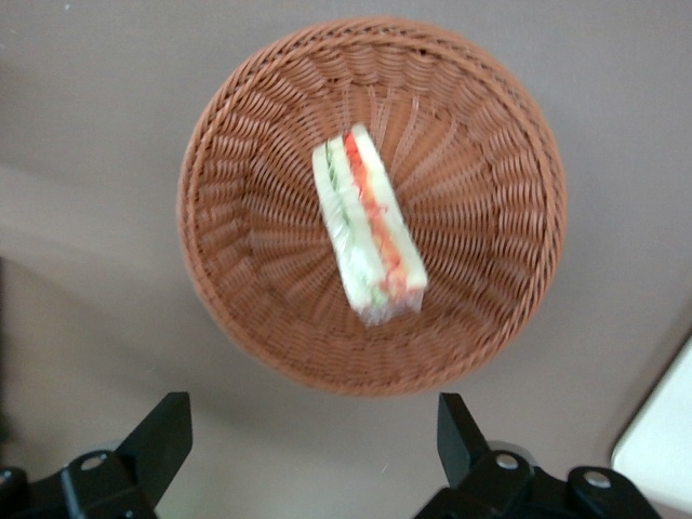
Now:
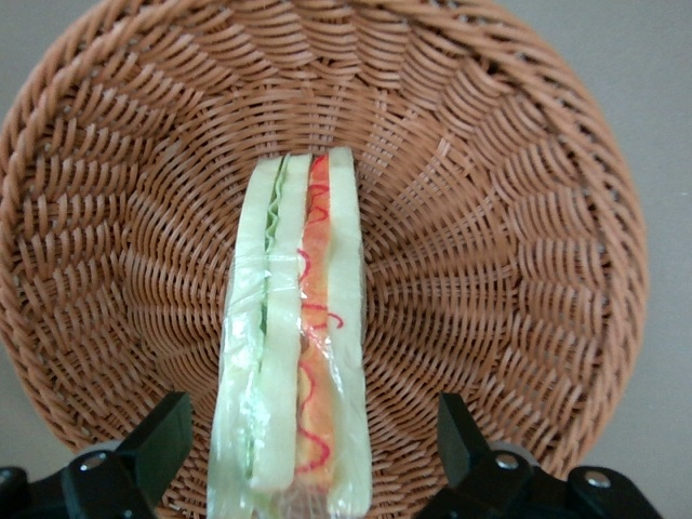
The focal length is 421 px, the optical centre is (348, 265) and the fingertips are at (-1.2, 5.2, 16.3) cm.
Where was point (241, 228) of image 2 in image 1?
[317, 185]
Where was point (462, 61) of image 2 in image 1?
[405, 54]
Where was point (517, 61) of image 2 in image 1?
[434, 44]
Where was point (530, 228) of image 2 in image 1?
[482, 133]
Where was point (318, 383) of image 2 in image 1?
[384, 236]
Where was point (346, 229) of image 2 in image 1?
[374, 165]
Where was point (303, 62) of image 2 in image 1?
[320, 86]
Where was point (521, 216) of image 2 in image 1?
[475, 129]
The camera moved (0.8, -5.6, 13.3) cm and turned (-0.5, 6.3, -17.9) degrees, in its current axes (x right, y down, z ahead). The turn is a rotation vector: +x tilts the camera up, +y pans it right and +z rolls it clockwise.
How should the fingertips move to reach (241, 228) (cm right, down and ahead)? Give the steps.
In image 1: (317, 185)
Lens distortion: small
With the camera's turn undone = (317, 185) rotated by (0.5, -6.3, 17.9) degrees = (298, 167)
Disparity in y = 167 - 228 = -61 px
Pixels from centre = 167 - 265 = -98 px
Depth = (focal length * move down - pixels from centre * move ahead) / disparity = (421 * (-5.6) - (-98) * 13.3) / (-61) = (-2357.6 - (-1303.4)) / (-61) = -1054.2 / (-61) = 17.3 cm
Right of the camera = (x - centre x) * depth / focal length = (241 - 348) * 17.3 / 421 = -4.4 cm
Down from the camera = (y - centre y) * depth / focal length = (228 - 265) * 17.3 / 421 = -1.5 cm
From the fingertips = (right, down, depth) - fingertips = (-4.4, -1.5, 17.3) - (-1.2, 5.2, 16.3) = (-3.2, -6.7, 1.0) cm
Would the fingertips close on that exact spot? no
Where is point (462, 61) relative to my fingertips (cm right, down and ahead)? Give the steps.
In image 1: (405, 54)
Lens distortion: small
With the camera's turn undone = (405, 54) rotated by (0.5, -6.3, 17.9) degrees = (421, 73)
Disparity in x = 421 - 462 = -41 px
Pixels from centre = 421 - 348 = 73 px
Depth = (focal length * move right - pixels from centre * move ahead) / disparity = (421 * 0.8 - 73 * 13.3) / (-41) = (336.8 - 970.9) / (-41) = -634.1 / (-41) = 15.5 cm
Right of the camera = (x - centre x) * depth / focal length = (462 - 348) * 15.5 / 421 = 4.2 cm
Down from the camera = (y - centre y) * depth / focal length = (61 - 265) * 15.5 / 421 = -7.5 cm
From the fingertips = (right, down, depth) - fingertips = (4.2, -7.5, 15.5) - (-1.2, 5.2, 16.3) = (5.4, -12.7, -0.8) cm
Would the fingertips close on that exact spot? no
